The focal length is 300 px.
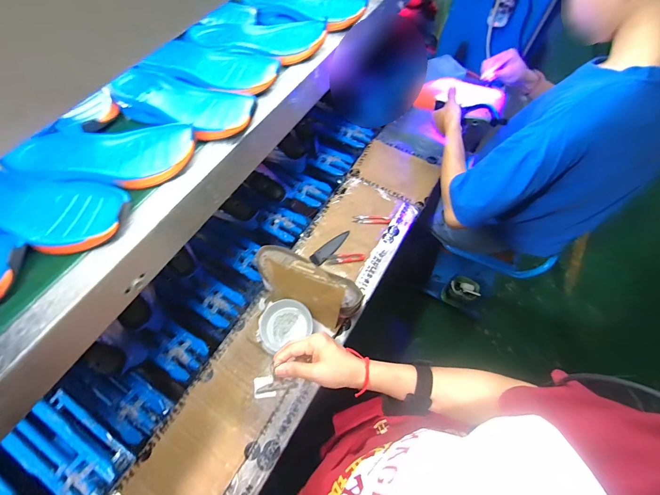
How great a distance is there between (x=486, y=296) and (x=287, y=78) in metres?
1.26

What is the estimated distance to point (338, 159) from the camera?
986mm

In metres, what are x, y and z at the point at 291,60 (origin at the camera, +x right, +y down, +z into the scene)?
(-0.069, -0.331, 0.533)

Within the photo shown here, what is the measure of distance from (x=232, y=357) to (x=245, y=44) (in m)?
0.63

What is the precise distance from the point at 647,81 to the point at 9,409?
98.6 centimetres

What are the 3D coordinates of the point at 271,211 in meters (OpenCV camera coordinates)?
(-0.175, -0.106, 0.898)

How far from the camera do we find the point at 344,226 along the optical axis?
0.83 meters

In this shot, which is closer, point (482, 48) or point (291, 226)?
point (291, 226)

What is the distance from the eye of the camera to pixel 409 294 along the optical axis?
4.802ft

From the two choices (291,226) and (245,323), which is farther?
(291,226)

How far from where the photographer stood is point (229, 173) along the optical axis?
0.48m

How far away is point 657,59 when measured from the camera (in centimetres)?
53.5

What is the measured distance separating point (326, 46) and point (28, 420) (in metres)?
1.00

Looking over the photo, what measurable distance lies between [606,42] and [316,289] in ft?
2.40

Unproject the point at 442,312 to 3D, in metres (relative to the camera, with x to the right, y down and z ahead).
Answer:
(0.541, 0.314, 1.452)

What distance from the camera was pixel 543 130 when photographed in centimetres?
54.1

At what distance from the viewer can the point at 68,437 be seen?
65.9cm

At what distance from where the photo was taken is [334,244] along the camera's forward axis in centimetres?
79.0

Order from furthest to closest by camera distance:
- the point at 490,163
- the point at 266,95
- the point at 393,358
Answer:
1. the point at 393,358
2. the point at 490,163
3. the point at 266,95

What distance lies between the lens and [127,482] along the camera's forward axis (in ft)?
1.90

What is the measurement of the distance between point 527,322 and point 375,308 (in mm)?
690

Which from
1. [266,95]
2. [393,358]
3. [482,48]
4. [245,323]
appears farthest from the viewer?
[393,358]

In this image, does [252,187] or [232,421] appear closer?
[232,421]
